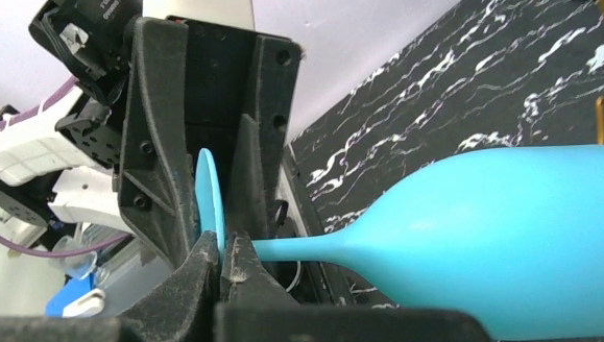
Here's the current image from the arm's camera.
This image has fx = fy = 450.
What depth does the camera see the point at (x=13, y=203) at?
18.7 inches

What distance separates the point at (x=279, y=132) from the camera?
8.6 inches

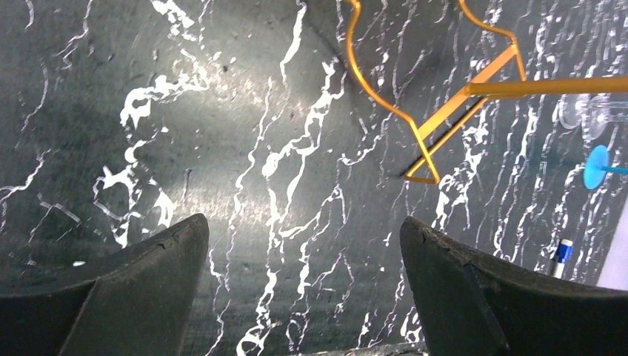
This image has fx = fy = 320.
What depth does the camera see the point at (x=306, y=126) at?
10.8 inches

What distance separates the point at (x=52, y=19) from the camera?
7.3 inches

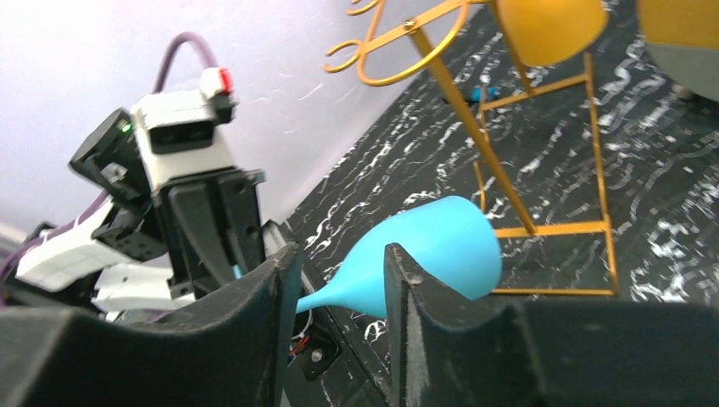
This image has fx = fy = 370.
What depth does the camera see the point at (x=608, y=272) at?
15.6 inches

What distance separates the point at (x=538, y=30) from the camera?
13.6 inches

